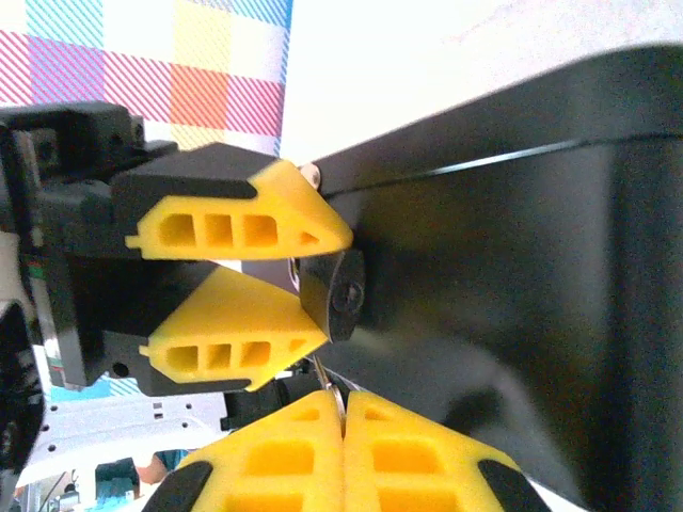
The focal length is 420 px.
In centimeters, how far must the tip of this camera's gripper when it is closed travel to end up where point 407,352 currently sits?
3.6

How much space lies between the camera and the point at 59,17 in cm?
54.8

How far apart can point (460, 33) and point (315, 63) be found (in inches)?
10.84

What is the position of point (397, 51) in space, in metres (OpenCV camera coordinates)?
(0.059, -0.200, 0.405)

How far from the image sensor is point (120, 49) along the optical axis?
589 mm

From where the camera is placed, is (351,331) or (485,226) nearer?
(485,226)

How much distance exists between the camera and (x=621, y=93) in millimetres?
70

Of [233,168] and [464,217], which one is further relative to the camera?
[233,168]

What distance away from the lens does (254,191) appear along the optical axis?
0.387 feet

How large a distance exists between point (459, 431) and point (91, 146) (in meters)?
0.14

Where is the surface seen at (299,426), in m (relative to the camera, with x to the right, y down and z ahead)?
(-0.007, 0.030, 0.075)

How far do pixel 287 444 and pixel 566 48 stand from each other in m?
0.29

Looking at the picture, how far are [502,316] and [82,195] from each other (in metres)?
0.11

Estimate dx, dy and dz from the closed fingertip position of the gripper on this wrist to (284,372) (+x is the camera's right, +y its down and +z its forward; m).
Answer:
(-0.076, 0.130, 0.505)

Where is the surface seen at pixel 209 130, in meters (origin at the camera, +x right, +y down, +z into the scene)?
(-0.206, -0.206, 0.678)

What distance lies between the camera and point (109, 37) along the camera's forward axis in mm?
580

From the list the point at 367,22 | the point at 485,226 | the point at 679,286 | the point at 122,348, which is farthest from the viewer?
the point at 367,22

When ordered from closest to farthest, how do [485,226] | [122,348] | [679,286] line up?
[679,286] < [485,226] < [122,348]

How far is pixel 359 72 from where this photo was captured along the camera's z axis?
0.47m

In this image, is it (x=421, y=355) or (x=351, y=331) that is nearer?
(x=421, y=355)

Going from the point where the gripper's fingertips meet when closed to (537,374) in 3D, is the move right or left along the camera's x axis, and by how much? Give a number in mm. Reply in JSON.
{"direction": "right", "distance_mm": 38}

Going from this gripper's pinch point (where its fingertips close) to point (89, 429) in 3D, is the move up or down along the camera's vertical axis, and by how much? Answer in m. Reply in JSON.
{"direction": "down", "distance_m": 0.117}

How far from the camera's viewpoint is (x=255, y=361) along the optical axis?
14.7 centimetres

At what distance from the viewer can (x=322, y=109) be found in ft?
1.78

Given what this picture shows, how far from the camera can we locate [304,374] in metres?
0.53

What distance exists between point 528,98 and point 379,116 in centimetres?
37.1

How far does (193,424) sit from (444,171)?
0.40 meters
